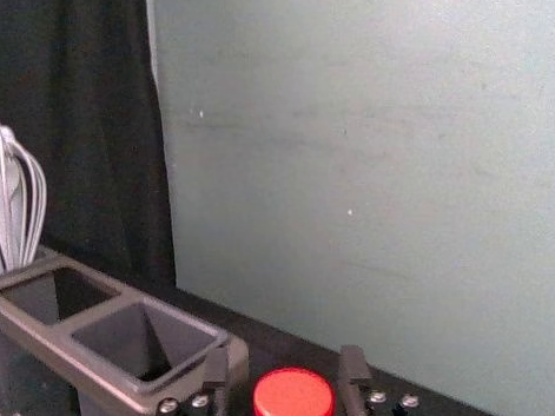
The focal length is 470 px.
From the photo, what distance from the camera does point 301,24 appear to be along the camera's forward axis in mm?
718

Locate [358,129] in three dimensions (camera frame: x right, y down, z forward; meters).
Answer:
(0.124, -0.121, 0.715)

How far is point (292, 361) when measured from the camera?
18.33 inches

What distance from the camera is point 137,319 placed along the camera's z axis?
245 millimetres

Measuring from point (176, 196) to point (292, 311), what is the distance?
1.135 ft

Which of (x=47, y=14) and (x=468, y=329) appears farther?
(x=47, y=14)

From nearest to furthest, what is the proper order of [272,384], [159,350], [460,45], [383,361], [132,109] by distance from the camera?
[272,384], [159,350], [460,45], [383,361], [132,109]

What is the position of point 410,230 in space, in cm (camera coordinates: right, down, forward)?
(20.0, 3.3, 71.3)

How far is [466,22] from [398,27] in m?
0.087

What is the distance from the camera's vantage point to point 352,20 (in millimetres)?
671

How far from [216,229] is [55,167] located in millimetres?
333

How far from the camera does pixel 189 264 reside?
1.025 metres

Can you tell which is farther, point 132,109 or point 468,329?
point 132,109

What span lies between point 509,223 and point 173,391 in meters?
0.572

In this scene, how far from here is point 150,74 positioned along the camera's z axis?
89.6 centimetres

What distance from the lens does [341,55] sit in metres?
0.697

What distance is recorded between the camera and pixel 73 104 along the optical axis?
0.845 meters
